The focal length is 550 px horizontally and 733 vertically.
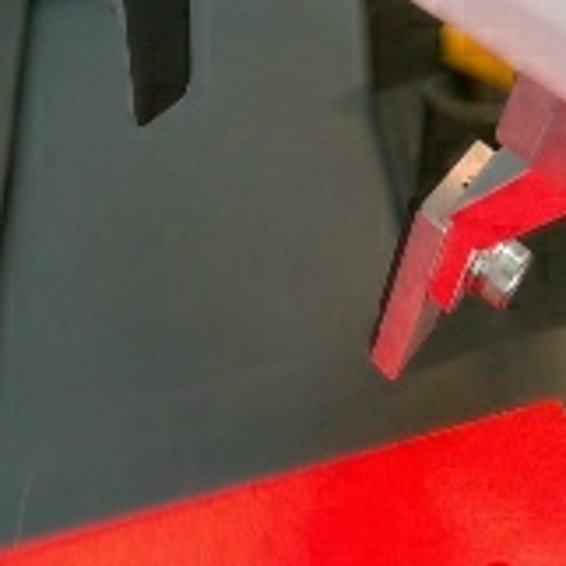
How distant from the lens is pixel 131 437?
235 mm

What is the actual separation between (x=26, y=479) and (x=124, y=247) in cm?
9.7

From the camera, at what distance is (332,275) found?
0.838 ft

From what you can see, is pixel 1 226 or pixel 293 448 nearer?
pixel 293 448

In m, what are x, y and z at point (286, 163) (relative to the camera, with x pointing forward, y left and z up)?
(0.285, -0.001, 0.046)

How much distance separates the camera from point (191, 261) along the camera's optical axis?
26.9cm

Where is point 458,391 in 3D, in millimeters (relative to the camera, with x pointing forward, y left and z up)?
(226, -70, -33)

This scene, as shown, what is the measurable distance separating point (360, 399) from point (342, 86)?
0.444ft

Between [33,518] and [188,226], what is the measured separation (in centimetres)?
12.6

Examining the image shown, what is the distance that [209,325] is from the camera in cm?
25.3

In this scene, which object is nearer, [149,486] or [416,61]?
[149,486]

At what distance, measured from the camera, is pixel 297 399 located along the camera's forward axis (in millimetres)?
233

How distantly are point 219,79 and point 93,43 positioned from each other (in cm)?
9.5

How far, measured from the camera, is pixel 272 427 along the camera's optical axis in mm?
230

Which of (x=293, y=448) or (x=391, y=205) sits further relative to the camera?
(x=391, y=205)

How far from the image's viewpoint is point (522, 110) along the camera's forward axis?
0.327 feet

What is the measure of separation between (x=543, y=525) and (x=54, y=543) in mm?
146

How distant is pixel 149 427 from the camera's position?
0.775 feet

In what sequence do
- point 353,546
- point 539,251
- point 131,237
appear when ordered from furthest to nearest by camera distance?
point 131,237
point 539,251
point 353,546

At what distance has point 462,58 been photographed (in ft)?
0.875

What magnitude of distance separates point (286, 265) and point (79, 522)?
0.126 metres

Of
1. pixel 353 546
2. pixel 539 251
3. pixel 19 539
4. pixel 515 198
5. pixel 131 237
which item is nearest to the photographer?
pixel 515 198

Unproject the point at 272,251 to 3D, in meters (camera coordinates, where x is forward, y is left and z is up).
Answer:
(0.265, 0.006, 0.011)
